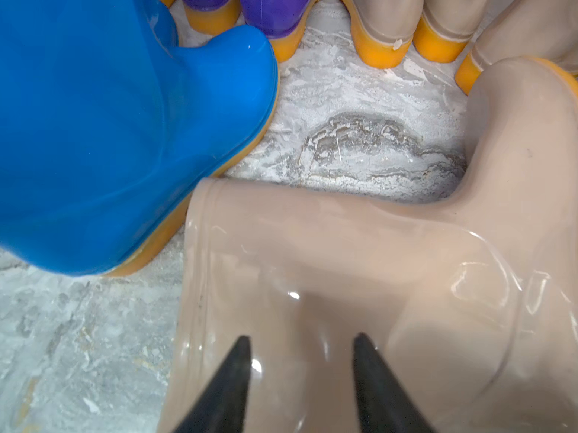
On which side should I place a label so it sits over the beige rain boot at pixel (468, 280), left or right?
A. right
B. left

A. right

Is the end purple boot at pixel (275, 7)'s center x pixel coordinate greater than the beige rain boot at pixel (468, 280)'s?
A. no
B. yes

A. no

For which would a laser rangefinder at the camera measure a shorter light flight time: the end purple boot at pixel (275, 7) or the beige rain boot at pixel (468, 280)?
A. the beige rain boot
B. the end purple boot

A. the beige rain boot

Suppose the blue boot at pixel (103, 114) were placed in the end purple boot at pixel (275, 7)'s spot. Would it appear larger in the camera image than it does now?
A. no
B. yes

A. no

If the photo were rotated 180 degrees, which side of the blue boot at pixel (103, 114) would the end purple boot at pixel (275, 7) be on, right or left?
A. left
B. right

A. left

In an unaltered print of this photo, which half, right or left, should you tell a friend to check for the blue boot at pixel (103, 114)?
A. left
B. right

A. left

